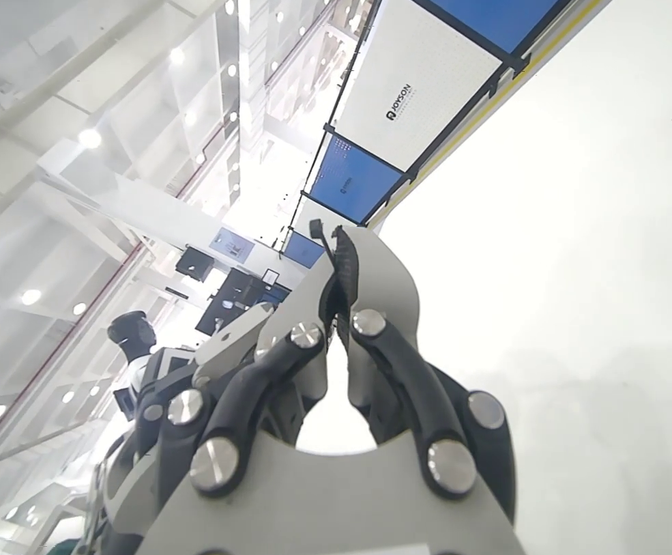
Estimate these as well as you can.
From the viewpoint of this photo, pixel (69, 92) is 4.55 m away.
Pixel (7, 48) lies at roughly 4.09 m from the camera.
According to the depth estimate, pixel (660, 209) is 0.15 m from the camera.
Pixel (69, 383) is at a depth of 6.32 m.
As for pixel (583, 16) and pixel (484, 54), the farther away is pixel (484, 54).
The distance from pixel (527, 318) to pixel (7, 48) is 6.92 m.
